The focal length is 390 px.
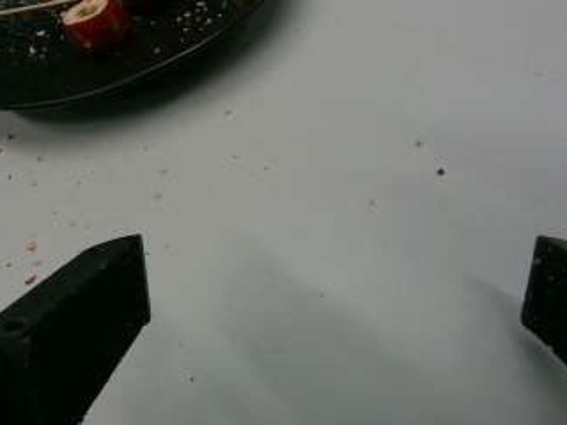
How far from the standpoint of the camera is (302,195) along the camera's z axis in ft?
0.460

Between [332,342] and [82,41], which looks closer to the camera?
[332,342]

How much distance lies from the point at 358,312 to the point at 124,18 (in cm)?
20.0

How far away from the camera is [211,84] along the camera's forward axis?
0.629 feet

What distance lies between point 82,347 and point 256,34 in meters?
0.187

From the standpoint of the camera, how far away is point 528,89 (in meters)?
0.144

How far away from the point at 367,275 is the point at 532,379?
49mm

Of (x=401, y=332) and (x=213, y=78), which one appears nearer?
(x=401, y=332)

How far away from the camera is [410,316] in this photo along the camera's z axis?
107 mm

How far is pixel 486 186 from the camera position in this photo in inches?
4.91

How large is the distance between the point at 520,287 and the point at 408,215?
38 millimetres

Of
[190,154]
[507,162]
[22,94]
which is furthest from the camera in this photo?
[22,94]

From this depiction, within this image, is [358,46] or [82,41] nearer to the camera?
[358,46]

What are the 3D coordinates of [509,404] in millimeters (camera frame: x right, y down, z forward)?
(55, 46, 90)

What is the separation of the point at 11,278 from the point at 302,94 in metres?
0.138

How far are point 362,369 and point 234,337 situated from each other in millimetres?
38

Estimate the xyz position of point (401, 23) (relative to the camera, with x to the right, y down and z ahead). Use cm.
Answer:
(5.8, -9.3, 18.5)

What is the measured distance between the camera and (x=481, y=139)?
0.446 ft

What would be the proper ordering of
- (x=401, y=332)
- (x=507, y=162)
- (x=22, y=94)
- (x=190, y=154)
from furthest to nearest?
(x=22, y=94)
(x=190, y=154)
(x=507, y=162)
(x=401, y=332)

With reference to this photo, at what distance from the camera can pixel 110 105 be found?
7.88 inches

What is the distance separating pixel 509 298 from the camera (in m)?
0.104

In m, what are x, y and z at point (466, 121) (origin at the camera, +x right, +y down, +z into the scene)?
(0.069, -0.035, 0.142)

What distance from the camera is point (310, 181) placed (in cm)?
14.3
